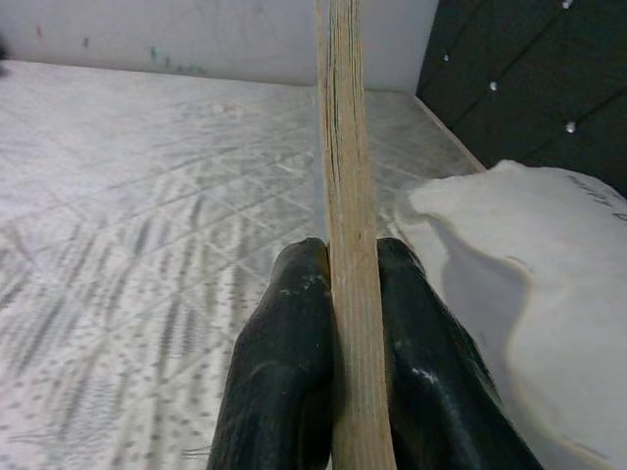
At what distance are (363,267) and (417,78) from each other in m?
1.38

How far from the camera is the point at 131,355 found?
442mm

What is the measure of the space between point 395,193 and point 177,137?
1.622 ft

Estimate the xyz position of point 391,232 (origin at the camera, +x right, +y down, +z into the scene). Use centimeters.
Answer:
(13.1, -0.3, 69.4)

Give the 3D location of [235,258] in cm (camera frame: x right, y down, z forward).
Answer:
(-12.0, 3.6, 59.2)

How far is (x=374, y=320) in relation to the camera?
67 millimetres

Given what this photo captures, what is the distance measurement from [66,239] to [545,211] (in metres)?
0.66

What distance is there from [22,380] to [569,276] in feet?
1.88

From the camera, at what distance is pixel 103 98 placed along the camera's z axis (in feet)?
3.31

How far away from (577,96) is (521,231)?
0.38 meters

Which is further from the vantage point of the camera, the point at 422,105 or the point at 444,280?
the point at 422,105

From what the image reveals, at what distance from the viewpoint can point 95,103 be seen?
980mm

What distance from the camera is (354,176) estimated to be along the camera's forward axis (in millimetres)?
83

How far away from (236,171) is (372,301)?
762mm

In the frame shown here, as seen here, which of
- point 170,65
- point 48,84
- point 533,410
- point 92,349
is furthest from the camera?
point 170,65

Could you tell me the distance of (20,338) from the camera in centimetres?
44.4

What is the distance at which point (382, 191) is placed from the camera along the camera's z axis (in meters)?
0.80

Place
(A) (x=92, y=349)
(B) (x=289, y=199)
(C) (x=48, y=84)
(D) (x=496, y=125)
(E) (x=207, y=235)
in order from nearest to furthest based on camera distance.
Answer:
(A) (x=92, y=349) < (E) (x=207, y=235) < (B) (x=289, y=199) < (D) (x=496, y=125) < (C) (x=48, y=84)

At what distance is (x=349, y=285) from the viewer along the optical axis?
0.07m

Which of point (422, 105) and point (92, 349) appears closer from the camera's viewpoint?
point (92, 349)

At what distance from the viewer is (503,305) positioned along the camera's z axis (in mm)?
427

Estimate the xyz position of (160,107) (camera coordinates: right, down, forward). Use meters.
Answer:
(-0.397, -0.323, 1.006)

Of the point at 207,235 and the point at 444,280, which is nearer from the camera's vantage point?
the point at 444,280
